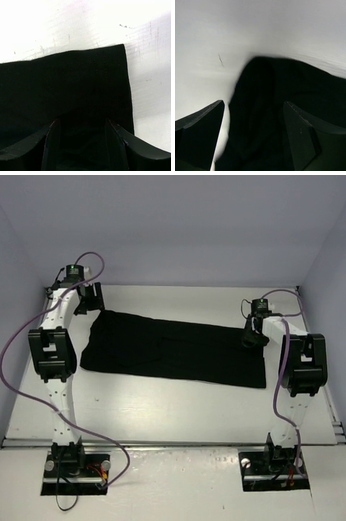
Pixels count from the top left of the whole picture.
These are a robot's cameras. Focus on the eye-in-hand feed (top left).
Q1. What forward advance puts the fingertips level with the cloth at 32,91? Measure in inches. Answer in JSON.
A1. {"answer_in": 0.8}

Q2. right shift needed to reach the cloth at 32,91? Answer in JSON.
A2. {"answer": false}

